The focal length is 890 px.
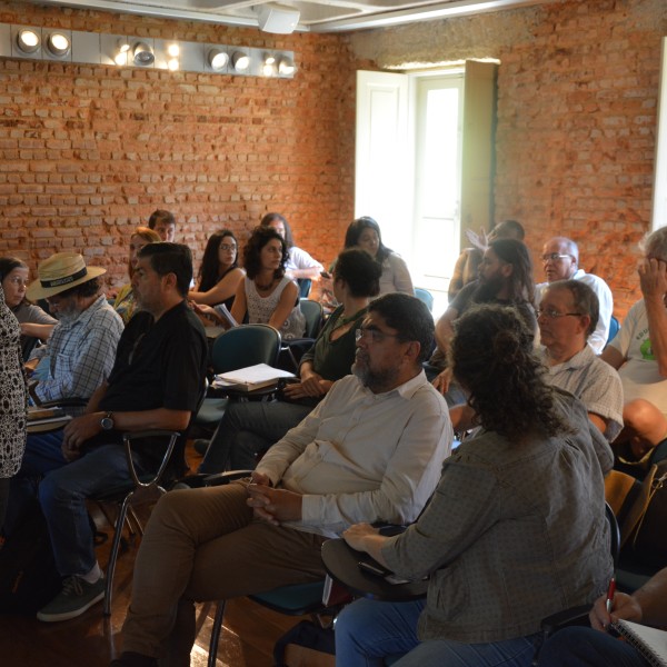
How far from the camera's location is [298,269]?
790 cm

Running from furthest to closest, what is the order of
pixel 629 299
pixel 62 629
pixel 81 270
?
pixel 629 299, pixel 81 270, pixel 62 629

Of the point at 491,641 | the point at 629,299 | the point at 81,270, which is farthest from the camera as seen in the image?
the point at 629,299

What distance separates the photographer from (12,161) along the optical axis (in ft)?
24.1

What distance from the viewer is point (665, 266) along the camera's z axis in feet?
13.0

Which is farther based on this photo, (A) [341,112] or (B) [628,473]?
(A) [341,112]

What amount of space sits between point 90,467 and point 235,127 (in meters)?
5.74

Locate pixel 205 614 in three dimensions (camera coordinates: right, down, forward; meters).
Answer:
(-0.47, 1.02, 3.24)

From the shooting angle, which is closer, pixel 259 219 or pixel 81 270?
pixel 81 270

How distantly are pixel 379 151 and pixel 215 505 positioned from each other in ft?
20.7

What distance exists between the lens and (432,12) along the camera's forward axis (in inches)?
293

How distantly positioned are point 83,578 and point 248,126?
5.96 m

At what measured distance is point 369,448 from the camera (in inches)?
107

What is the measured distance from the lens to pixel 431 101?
8797 millimetres

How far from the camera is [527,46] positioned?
7164 millimetres

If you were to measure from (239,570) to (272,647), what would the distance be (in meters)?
0.73

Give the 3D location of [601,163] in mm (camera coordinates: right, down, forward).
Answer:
(2045, -1291, 6773)

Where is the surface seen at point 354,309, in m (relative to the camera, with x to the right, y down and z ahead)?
(0.10, -0.11, 4.14)

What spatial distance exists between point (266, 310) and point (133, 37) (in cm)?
337

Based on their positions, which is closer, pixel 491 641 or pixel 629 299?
pixel 491 641

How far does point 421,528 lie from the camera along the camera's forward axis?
2002 mm

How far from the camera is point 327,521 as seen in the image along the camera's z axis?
8.61 ft

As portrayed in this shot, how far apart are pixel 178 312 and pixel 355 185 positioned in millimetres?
5396
